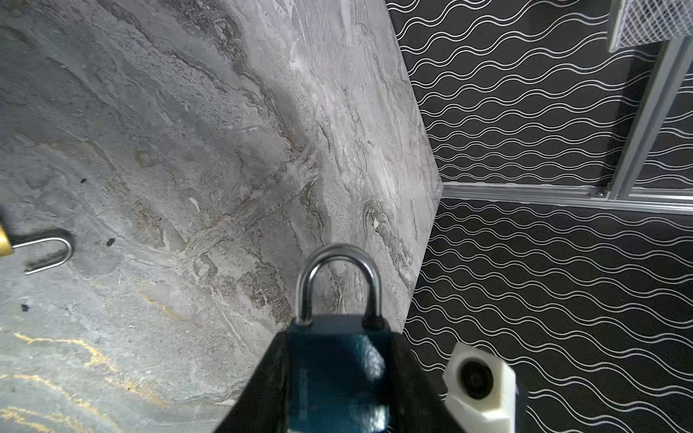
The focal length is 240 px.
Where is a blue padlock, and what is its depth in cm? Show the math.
Pixel: (340, 354)
Edges: (288, 338), (391, 338)
Span in pixels = 391 - 288 = 103 px
Real span ≈ 3.4 cm
Depth = focal length * real span / span in pixels = 240 * 3.4 / 103 = 7.9 cm
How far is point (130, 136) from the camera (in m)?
0.187
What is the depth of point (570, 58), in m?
0.440
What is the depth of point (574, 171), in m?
0.598
